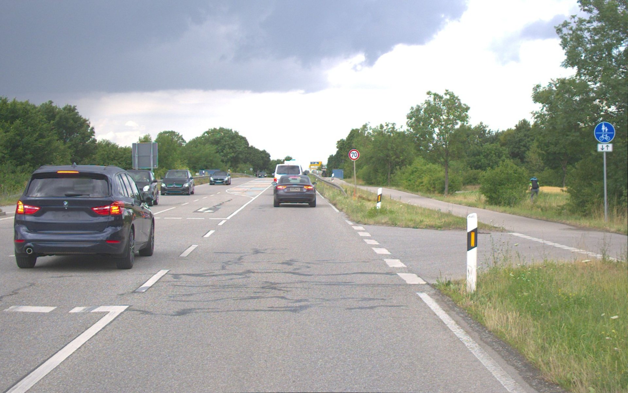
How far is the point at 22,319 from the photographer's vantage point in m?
11.6

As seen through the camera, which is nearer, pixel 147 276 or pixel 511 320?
pixel 511 320

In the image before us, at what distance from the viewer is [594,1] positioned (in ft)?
112

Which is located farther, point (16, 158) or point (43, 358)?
point (16, 158)

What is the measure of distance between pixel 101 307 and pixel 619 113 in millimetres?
24947

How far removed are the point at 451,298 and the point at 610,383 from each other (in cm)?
652

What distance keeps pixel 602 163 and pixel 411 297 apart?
2327 cm

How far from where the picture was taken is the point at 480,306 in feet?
41.4

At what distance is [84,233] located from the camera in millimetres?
16794

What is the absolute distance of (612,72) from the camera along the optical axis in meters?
34.0

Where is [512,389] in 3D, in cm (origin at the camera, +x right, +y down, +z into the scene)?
(144, 140, 802)

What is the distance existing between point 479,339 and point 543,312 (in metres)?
0.93

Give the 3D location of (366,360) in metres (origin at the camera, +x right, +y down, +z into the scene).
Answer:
(0.46, 1.39, 9.34)

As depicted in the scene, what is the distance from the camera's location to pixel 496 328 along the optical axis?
10.9 metres

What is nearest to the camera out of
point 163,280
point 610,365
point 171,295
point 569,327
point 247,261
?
point 610,365

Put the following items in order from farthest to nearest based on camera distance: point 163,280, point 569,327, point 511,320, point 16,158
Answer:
point 16,158, point 163,280, point 511,320, point 569,327

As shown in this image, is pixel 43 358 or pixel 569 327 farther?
pixel 569 327

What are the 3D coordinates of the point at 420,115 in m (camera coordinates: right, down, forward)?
(6.67, -4.71, 68.67)

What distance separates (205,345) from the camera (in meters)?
10.1

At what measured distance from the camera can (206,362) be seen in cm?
913

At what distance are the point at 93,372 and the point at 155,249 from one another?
459 inches

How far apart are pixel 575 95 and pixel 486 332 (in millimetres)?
23309

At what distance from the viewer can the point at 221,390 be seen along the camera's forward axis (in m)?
7.98
